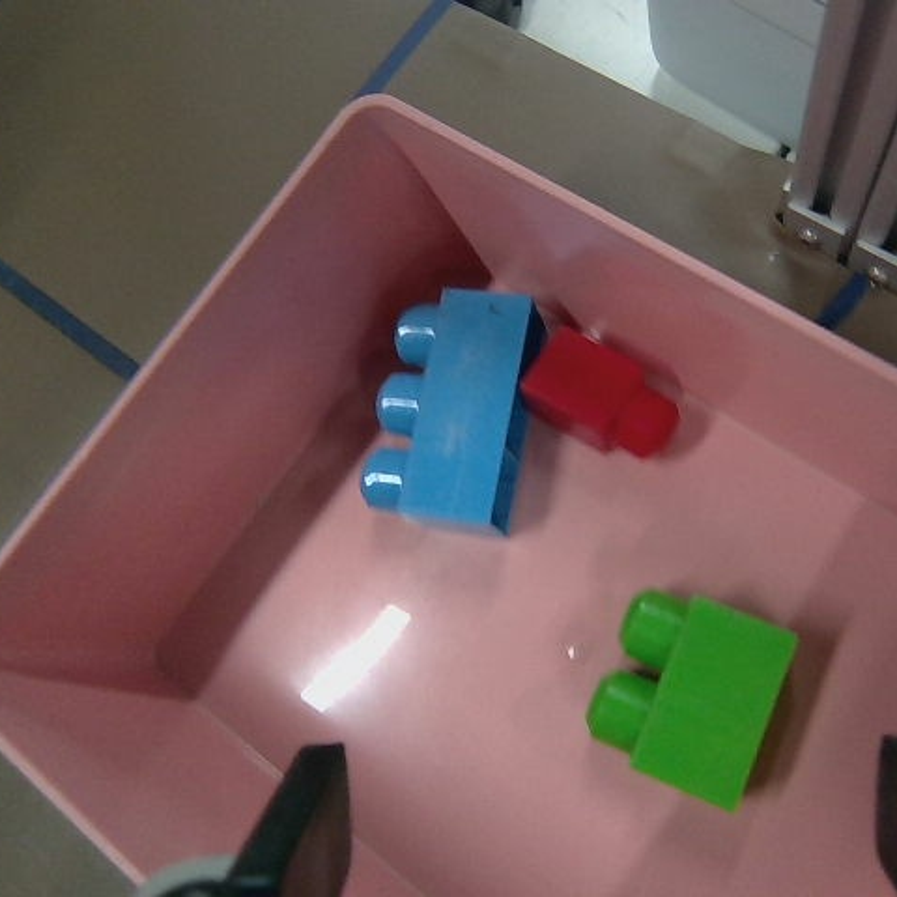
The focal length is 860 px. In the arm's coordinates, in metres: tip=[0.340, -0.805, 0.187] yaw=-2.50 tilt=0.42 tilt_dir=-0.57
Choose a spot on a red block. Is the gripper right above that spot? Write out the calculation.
Red block: at (583, 384)
Where the gripper would land: (648, 741)
Offset right in the image ≈ -0.018 m
Offset up in the image ≈ 0.132 m
Image right, in the arm's axes = (cos(yaw), sin(yaw)) = (cos(-2.50), sin(-2.50)) = (-0.801, -0.598)
Image up, in the arm's axes = (-sin(yaw), cos(yaw)) = (0.598, -0.801)
Move = offset right × image right + offset up × image up = -0.018 × (-0.801, -0.598) + 0.132 × (0.598, -0.801) = (0.093, -0.095) m
Target = tip + move = (0.340, -0.805) + (0.093, -0.095) = (0.433, -0.900) m
Distance to move = √(0.093² + (-0.095)²) = 0.133 m
Lined up (within 0.02 m)? 0.133 ≥ 0.02, so no
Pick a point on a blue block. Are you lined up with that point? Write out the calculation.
Blue block: at (475, 341)
Where the gripper would land: (648, 741)
Offset right in the image ≈ -0.060 m
Offset up in the image ≈ 0.151 m
Image right, in the arm's axes = (cos(yaw), sin(yaw)) = (cos(-2.50), sin(-2.50)) = (-0.801, -0.598)
Image up, in the arm's axes = (-sin(yaw), cos(yaw)) = (0.598, -0.801)
Move = offset right × image right + offset up × image up = -0.060 × (-0.801, -0.598) + 0.151 × (0.598, -0.801) = (0.138, -0.085) m
Target = tip + move = (0.340, -0.805) + (0.138, -0.085) = (0.478, -0.890) m
Distance to move = √(0.138² + (-0.085)²) = 0.162 m
Lined up (within 0.02 m)? 0.162 ≥ 0.02, so no
